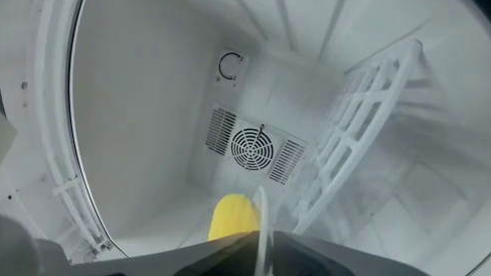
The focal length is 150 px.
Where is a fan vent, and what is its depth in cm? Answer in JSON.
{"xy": [221, 125], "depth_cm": 27.5}
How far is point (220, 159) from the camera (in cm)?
30.3
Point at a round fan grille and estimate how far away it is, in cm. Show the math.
Pixel: (253, 148)
Edge pixels: (236, 133), (268, 165)
Apparent size = √((268 − 236)² + (165 − 133)²) = 45 px
Actual size ≈ 8.2 cm
Depth = focal length × actual size ÷ apparent size = 150 × 8.2 ÷ 45 = 27.3 cm
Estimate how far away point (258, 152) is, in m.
0.28
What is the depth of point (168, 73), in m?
0.17
